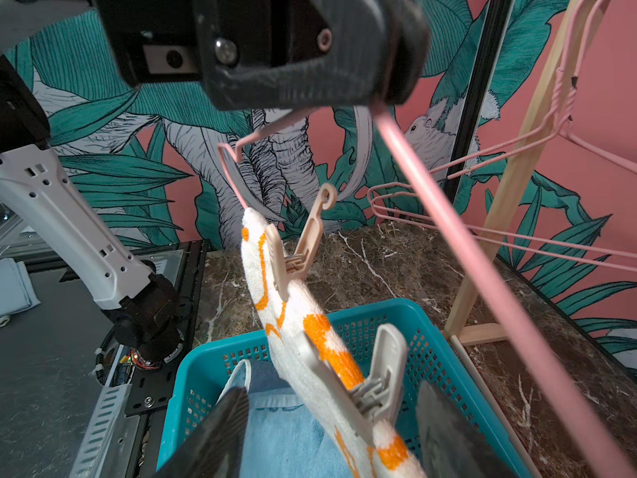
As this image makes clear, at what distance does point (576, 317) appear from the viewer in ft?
1.69

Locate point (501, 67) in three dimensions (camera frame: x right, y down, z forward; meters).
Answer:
(0.423, -0.370, 0.610)

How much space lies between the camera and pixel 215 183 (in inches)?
26.02

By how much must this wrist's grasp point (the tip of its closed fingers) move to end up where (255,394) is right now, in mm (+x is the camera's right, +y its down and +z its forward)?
(-89, 143, 266)

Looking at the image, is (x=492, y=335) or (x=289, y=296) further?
(x=492, y=335)

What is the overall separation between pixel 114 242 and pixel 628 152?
2.568ft

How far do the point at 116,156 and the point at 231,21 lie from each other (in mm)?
649

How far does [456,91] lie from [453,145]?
0.13 m

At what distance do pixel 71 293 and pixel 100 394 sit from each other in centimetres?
27.7

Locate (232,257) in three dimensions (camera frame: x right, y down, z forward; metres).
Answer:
(-0.213, 0.045, 0.678)

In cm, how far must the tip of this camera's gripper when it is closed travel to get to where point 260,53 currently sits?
11.5

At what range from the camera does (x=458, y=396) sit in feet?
1.06

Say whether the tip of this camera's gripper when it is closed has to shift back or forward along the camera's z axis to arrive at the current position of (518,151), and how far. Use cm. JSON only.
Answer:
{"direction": "forward", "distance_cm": 17.6}

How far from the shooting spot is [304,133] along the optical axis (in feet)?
2.10

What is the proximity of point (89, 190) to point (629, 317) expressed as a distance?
3.550ft

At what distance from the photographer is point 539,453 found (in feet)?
1.12

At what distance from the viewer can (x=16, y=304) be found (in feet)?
1.83

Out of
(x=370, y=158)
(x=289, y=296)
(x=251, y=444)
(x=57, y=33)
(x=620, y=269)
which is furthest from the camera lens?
(x=370, y=158)

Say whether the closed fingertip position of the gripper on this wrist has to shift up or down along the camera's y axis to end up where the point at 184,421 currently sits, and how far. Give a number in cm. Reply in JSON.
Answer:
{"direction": "down", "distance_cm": 14.2}

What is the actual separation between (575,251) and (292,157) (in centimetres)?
63.0

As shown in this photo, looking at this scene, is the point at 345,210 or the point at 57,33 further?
the point at 345,210

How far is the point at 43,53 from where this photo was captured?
481 millimetres

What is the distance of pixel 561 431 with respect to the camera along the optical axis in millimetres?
360

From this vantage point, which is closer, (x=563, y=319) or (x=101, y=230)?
(x=101, y=230)

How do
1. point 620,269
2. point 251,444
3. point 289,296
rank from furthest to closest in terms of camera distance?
point 620,269 → point 251,444 → point 289,296

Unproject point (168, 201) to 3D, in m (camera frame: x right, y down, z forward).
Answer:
(-0.361, -0.083, 0.663)

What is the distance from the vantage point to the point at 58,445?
0.38m
